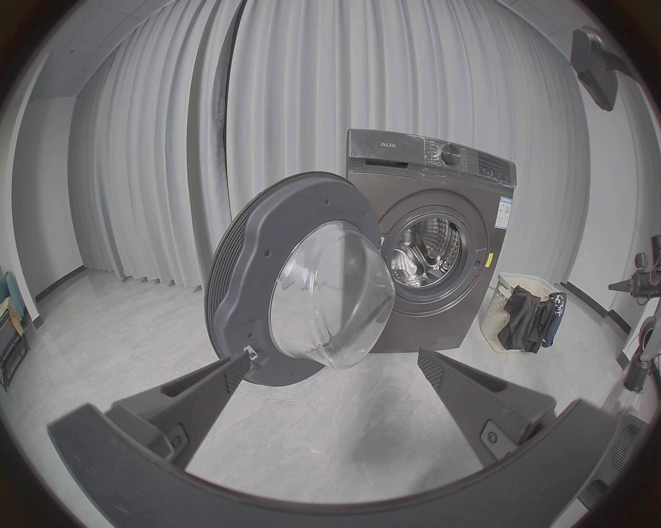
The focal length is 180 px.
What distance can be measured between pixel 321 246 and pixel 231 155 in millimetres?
1003

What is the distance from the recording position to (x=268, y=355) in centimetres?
26.6

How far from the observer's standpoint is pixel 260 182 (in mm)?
944

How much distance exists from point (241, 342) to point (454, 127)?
141.4 centimetres

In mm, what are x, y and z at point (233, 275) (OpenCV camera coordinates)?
(-126, 16, 216)

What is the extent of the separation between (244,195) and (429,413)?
4.528 feet

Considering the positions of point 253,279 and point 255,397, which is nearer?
point 253,279

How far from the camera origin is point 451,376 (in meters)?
0.07

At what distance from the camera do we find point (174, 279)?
1.07 metres

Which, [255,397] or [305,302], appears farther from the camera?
[255,397]

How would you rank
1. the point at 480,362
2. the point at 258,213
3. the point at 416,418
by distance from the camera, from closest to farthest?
1. the point at 258,213
2. the point at 416,418
3. the point at 480,362

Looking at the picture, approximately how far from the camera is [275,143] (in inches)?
34.86

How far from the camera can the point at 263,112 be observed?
0.77 meters

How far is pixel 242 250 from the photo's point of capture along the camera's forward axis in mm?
216

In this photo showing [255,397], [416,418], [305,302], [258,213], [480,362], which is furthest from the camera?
[480,362]

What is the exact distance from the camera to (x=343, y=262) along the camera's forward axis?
286 mm

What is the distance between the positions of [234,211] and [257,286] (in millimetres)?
965

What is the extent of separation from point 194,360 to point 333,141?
1.28 m

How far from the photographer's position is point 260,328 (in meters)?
0.24

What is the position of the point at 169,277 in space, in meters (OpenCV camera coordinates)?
(-1.256, 0.109, 1.106)

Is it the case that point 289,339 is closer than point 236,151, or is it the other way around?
point 289,339

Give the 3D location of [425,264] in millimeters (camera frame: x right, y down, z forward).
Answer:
(466, 6, 815)

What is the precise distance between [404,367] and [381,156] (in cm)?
77.9
